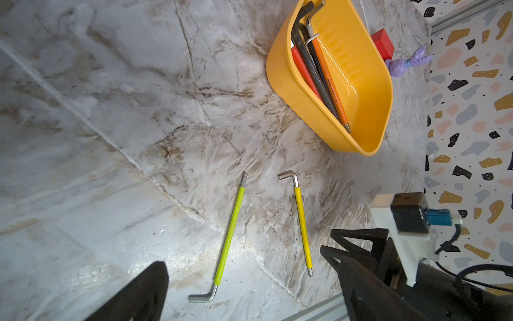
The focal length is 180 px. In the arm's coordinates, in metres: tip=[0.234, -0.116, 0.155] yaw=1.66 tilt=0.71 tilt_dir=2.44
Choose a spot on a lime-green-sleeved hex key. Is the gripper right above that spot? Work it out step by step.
Lime-green-sleeved hex key: at (195, 298)
Spot straight below the gripper: (190, 212)
Offset right in the image ≈ 0.005 m
Offset up in the image ≈ -0.098 m
Image right, in the arm's axes = (cos(yaw), sin(yaw)) = (cos(1.66), sin(1.66)) = (-0.089, 0.996)
Image up, in the arm's axes = (-sin(yaw), cos(yaw)) = (-0.996, -0.089)
Move = offset right × image right + offset up × image up = 0.005 × (-0.089, 0.996) + (-0.098) × (-0.996, -0.089) = (0.097, 0.014) m
Target = tip + move = (0.234, -0.116) + (0.097, 0.014) = (0.331, -0.102) m
Length of the move = √(0.097² + 0.014²) = 0.098 m
Lined up (within 0.02 m)? 0.098 ≥ 0.02, so no
